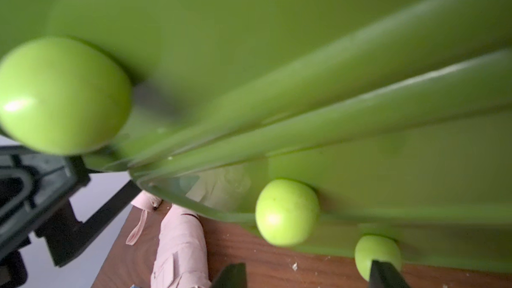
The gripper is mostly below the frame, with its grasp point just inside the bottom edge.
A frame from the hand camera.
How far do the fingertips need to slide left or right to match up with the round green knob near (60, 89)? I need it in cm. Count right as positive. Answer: -4.5
